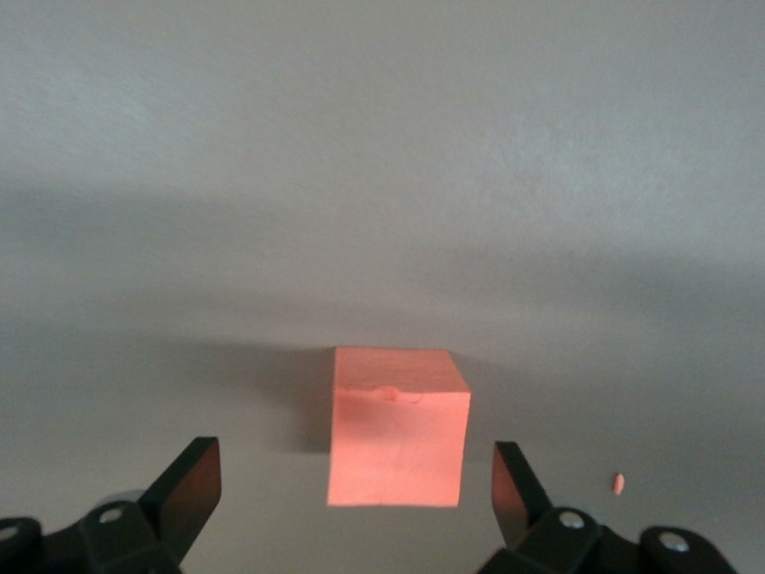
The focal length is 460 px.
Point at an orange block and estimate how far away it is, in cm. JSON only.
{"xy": [402, 400], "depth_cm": 20.4}
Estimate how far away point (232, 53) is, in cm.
22.3
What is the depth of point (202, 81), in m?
0.225
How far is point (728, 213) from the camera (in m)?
0.254
